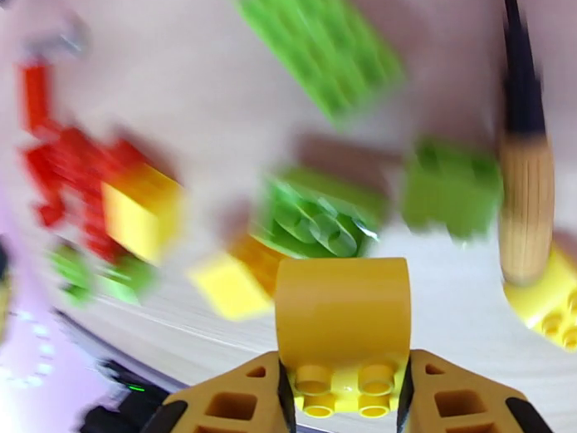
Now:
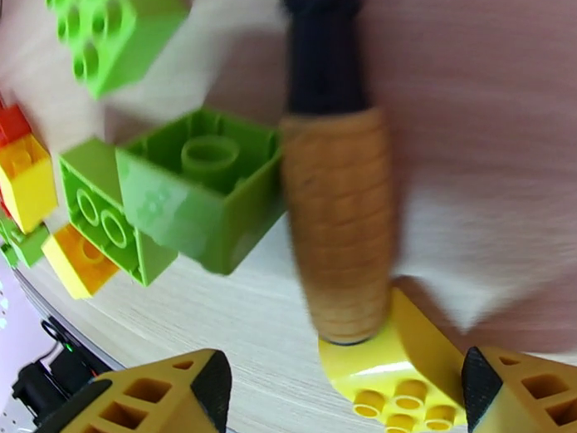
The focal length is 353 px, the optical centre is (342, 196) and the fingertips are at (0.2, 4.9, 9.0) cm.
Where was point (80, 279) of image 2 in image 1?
[260, 292]
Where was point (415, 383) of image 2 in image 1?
out of view
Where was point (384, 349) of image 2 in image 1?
[555, 277]
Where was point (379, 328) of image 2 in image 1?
[545, 270]
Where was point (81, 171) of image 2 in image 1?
[308, 189]
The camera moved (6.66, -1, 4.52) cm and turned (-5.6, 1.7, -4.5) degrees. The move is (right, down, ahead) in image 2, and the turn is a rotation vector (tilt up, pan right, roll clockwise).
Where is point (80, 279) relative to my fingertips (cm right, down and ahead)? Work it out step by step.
Match in image 1: (260, 292)
Lens distortion: too large to triangulate
Estimated depth ≈ 11.0 cm
Right of the camera ≈ -11.0 cm
Down from the camera ≈ 3.5 cm
From the fingertips = (right, down, depth) - fingertips = (-11.0, 3.5, 11.0) - (0.2, 4.9, 9.0) = (-11.2, -1.4, 2.0) cm
Is that point where the fingertips would close? no
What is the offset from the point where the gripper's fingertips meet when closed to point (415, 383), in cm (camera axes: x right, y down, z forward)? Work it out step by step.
Match in image 1: out of view, so can't triangulate
Estimated depth ≈ 8.2 cm
Right of the camera ≈ 1.9 cm
Down from the camera ≈ 5.0 cm
From the fingertips = (right, down, depth) - fingertips = (1.9, 5.0, 8.2) - (0.2, 4.9, 9.0) = (1.7, 0.1, -0.8) cm
Is that point where the fingertips would close? yes
